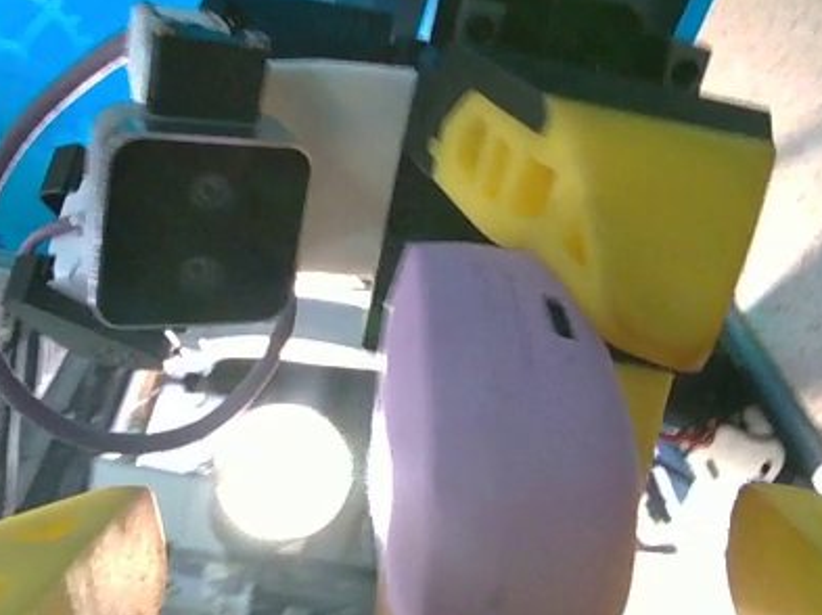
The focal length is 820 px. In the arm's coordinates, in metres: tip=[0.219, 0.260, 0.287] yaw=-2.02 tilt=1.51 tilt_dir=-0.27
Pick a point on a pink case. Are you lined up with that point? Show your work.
Pink case: pixel (505, 496)
Going straight down, the gripper lands at: (443, 528)
Offset right in the image ≈ 0.013 m
Offset up in the image ≈ -0.005 m, after correcting for the viewing angle (in raw pixels, the point is above the landing spot)
Image right, in the arm's axes = (cos(yaw), sin(yaw)) = (cos(-2.02), sin(-2.02)) = (-0.434, -0.901)
Image up, in the arm's axes = (-sin(yaw), cos(yaw)) = (0.901, -0.434)
Move = offset right × image right + offset up × image up = 0.013 × (-0.434, -0.901) + (-0.005) × (0.901, -0.434) = (-0.010, -0.010) m
New position = tip + move = (0.219, 0.260) + (-0.010, -0.010) = (0.209, 0.250) m
Length of the move = √((-0.010)² + (-0.010)²) = 0.014 m
Lined up (within 0.02 m)? 0.014 < 0.02, so yes
